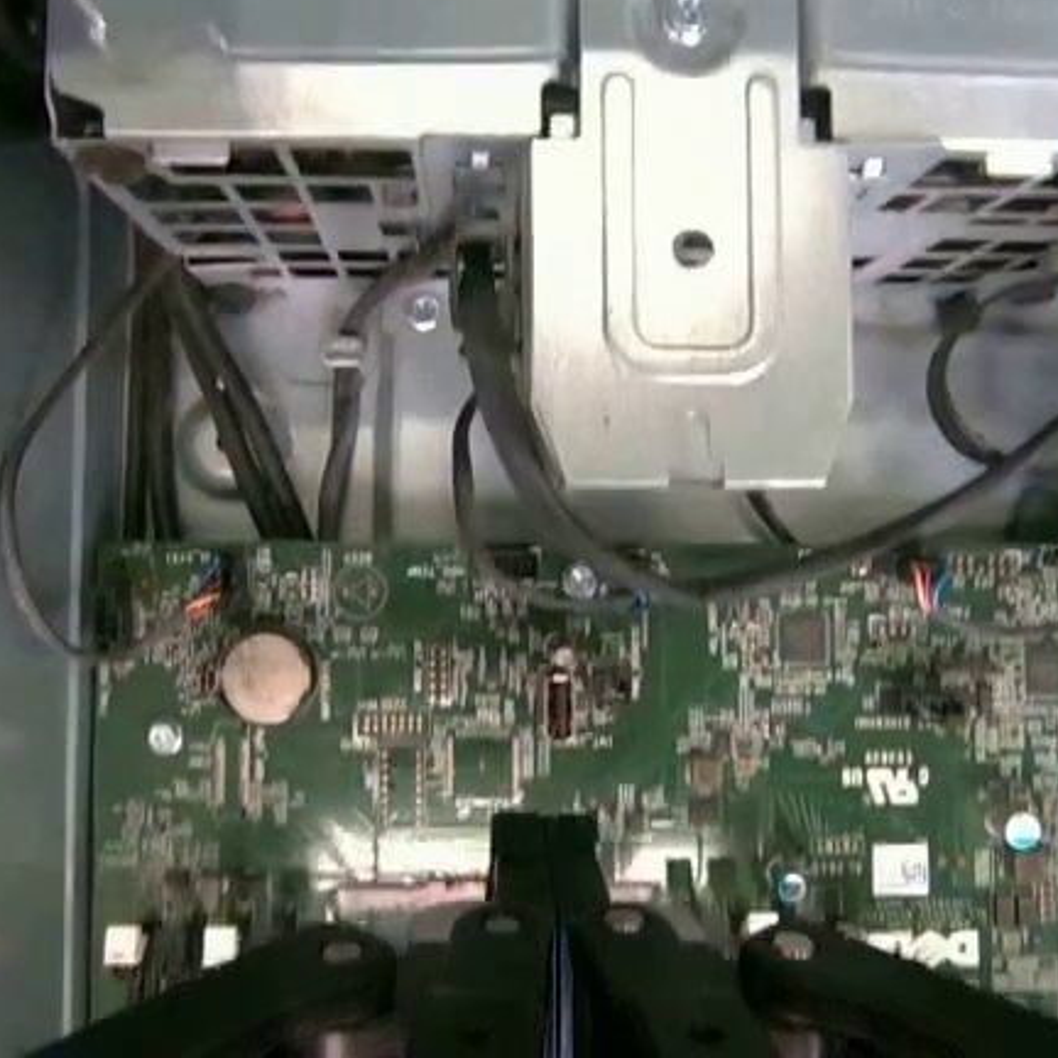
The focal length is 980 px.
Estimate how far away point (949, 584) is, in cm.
22.5
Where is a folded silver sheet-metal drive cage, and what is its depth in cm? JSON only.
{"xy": [691, 251], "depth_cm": 14.6}
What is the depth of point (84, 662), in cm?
20.0
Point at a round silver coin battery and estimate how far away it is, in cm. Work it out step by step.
Pixel: (268, 672)
Endpoints: (245, 720), (286, 637)
Apparent size = √((286 - 245)² + (720 - 637)²) = 93 px
Actual size ≈ 2.1 cm
Depth = focal length × actual size / apparent size = 980 × 2.1 / 93 = 22.1 cm
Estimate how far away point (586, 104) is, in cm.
14.6
